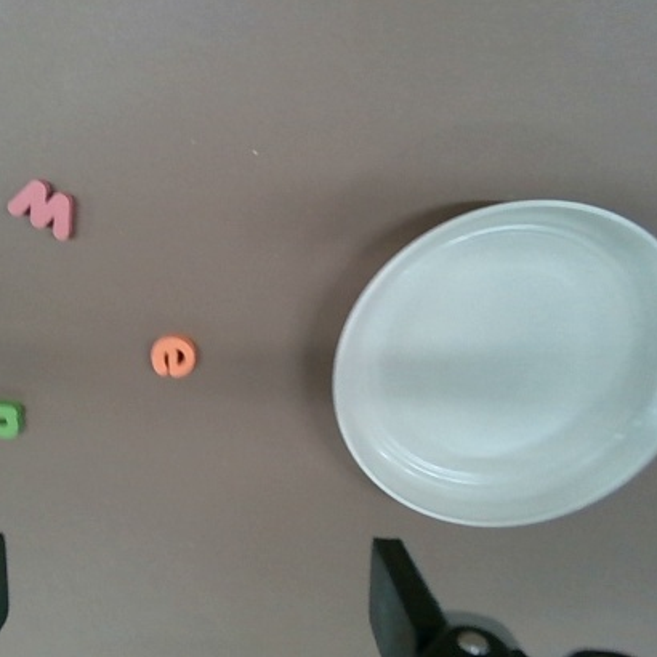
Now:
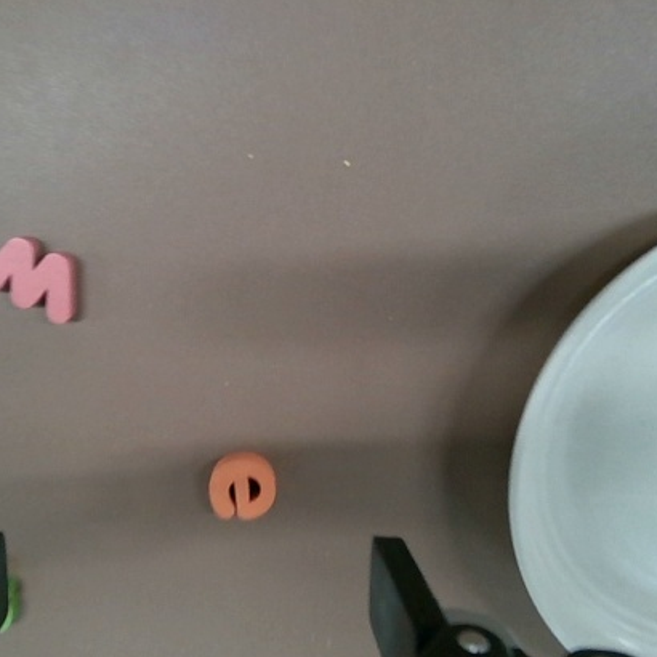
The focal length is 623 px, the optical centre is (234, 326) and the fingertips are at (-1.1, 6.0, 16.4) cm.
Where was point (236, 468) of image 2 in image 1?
[169, 343]
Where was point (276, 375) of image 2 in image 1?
[200, 286]
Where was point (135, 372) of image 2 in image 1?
[108, 276]
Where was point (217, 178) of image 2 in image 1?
[171, 154]
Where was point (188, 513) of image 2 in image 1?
[136, 369]
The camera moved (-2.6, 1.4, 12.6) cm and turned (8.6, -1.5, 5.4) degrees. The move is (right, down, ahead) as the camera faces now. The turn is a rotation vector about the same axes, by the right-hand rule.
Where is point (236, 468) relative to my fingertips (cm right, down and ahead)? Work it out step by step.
Match in image 1: (169, 343)
Lens distortion: small
Corrected for the turn = (169, 343) rotated by (-8.6, 1.5, -5.4) degrees = (191, 443)
Shift in x = 191 - 236 = -45 px
Pixels from centre = 191 - 234 = -43 px
Depth = (focal length × move right - pixels from centre × move ahead) / shift = (623 × (-2.6) - (-43) × 12.6) / (-45) = (-1619.8 - (-541.8)) / (-45) = -1078 / (-45) = 24.0 cm
Right of the camera = (x - centre x) × depth / focal length = (236 - 234) × 24.0 / 623 = 0.1 cm
Down from the camera = (y - centre y) × depth / focal length = (468 - 326) × 24.0 / 623 = 5.5 cm
From the fingertips = (right, down, depth) - fingertips = (0.1, 5.5, 24.0) - (-1.1, 6.0, 16.4) = (1.2, -0.5, 7.6) cm
Between the fingers? no
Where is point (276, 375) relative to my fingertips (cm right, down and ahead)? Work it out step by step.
Match in image 1: (200, 286)
Lens distortion: small
Corrected for the turn = (200, 286) rotated by (-8.6, 1.5, -5.4) degrees = (217, 382)
Shift in x = 217 - 276 = -59 px
Pixels from centre = 217 - 234 = -17 px
Depth = (focal length × move right - pixels from centre × move ahead) / shift = (623 × (-2.6) - (-17) × 12.6) / (-59) = (-1619.8 - (-214.2)) / (-59) = -1405.6 / (-59) = 23.8 cm
Right of the camera = (x - centre x) × depth / focal length = (276 - 234) × 23.8 / 623 = 1.6 cm
Down from the camera = (y - centre y) × depth / focal length = (375 - 326) × 23.8 / 623 = 1.9 cm
From the fingertips = (right, down, depth) - fingertips = (1.6, 1.9, 23.8) - (-1.1, 6.0, 16.4) = (2.7, -4.1, 7.4) cm
Between the fingers? no
